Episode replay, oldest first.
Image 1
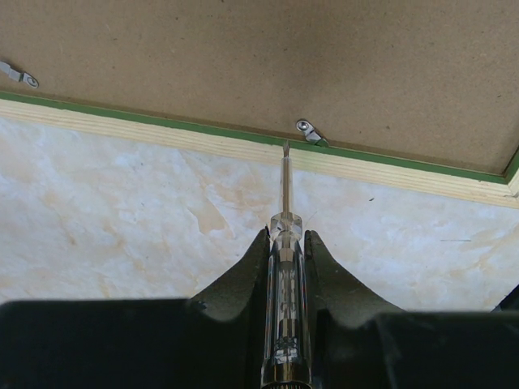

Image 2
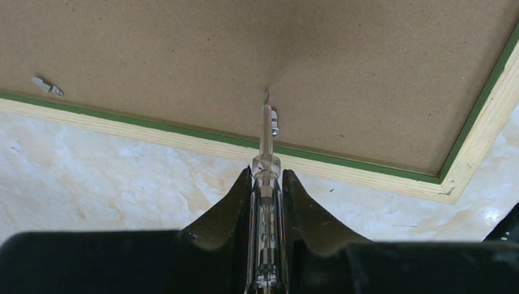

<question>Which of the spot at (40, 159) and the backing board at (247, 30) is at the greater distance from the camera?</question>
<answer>The spot at (40, 159).</answer>
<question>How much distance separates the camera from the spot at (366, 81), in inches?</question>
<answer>Approximately 7.0 inches.</answer>
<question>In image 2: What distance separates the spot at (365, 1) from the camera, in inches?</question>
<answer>Approximately 6.0 inches.</answer>
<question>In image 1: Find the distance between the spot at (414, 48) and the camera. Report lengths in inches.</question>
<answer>Approximately 6.1 inches.</answer>
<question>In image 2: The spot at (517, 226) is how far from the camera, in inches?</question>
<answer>Approximately 8.8 inches.</answer>
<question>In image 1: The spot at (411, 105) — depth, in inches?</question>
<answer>Approximately 6.8 inches.</answer>
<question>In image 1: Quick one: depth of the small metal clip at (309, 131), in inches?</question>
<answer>Approximately 7.8 inches.</answer>
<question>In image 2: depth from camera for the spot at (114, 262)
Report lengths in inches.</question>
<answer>Approximately 1.3 inches.</answer>
